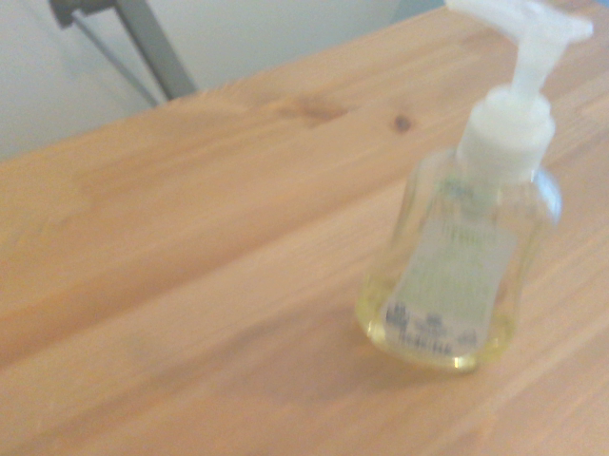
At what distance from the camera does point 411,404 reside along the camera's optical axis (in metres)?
0.281

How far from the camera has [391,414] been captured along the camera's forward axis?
277mm

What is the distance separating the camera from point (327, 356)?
297 millimetres

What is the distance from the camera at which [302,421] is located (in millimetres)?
273

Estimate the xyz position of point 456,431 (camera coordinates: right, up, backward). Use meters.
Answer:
(0.072, -0.093, -0.272)

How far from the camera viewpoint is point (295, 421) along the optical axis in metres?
0.273

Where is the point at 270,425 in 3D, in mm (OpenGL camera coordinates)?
(-15, -89, -271)

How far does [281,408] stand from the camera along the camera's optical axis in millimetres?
277

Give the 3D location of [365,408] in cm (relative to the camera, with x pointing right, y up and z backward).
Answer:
(3.1, -8.4, -27.8)

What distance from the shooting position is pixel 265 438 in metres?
0.266

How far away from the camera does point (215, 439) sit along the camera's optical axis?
0.870 feet

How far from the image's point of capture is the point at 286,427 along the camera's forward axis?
0.270 metres
